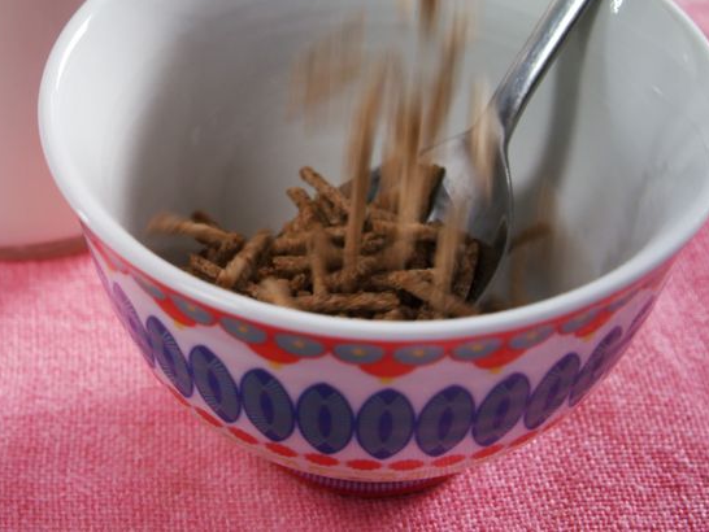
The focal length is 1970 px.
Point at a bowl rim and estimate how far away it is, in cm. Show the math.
Pixel: (325, 322)
Endpoints: (39, 126), (707, 216)
Size in the image = √((707 − 39)² + (216 − 126)²) = 674 px
Real size ≈ 11.8 cm
Depth = focal length × real size ÷ size in the image = 1970 × 11.8 ÷ 674 = 34.5 cm
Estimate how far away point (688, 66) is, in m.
0.384
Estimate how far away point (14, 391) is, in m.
0.428
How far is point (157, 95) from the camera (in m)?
0.423
